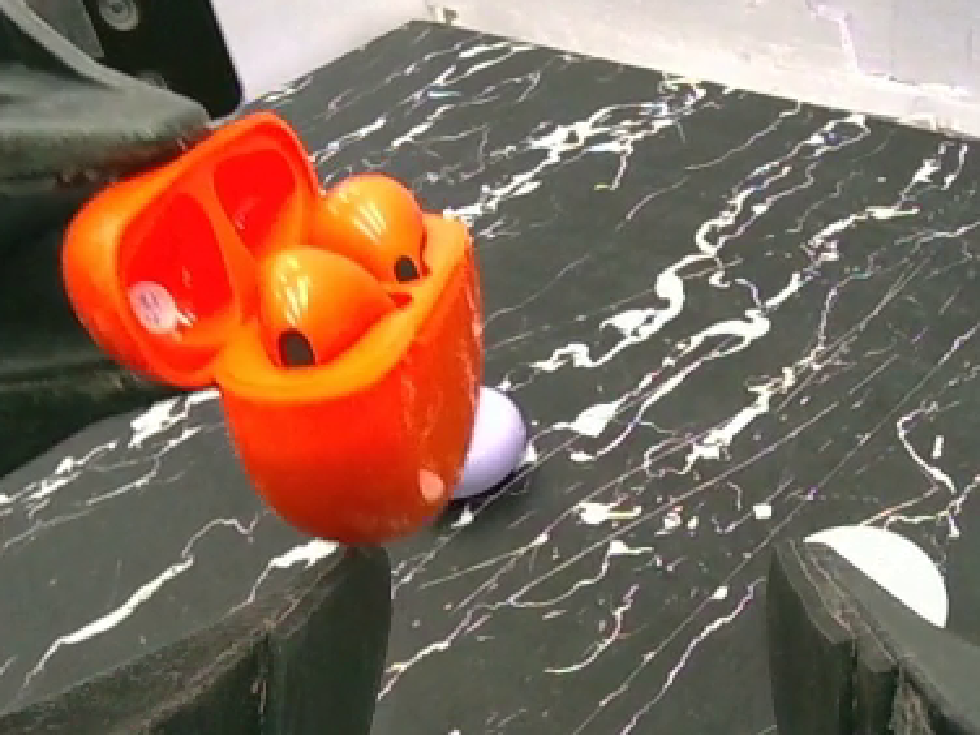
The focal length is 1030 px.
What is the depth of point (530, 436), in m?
0.383
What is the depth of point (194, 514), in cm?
38.0
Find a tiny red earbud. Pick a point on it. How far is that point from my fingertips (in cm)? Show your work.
Where the fingertips would meet: pixel (576, 558), depth: about 14.9 cm
Tiny red earbud: pixel (321, 301), depth: about 10.7 cm
Forward = object depth - fingertip depth = 10.7 - 14.9 = -4.2 cm
Right of the fingertips: about -2.4 cm
Down from the fingertips: about -3.2 cm
Distance = sqrt(forward^2 + right^2 + down^2) = sqrt((-4.2)^2 + (-2.4)^2 + (-3.2)^2) = 5.8 cm
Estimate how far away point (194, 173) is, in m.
0.113
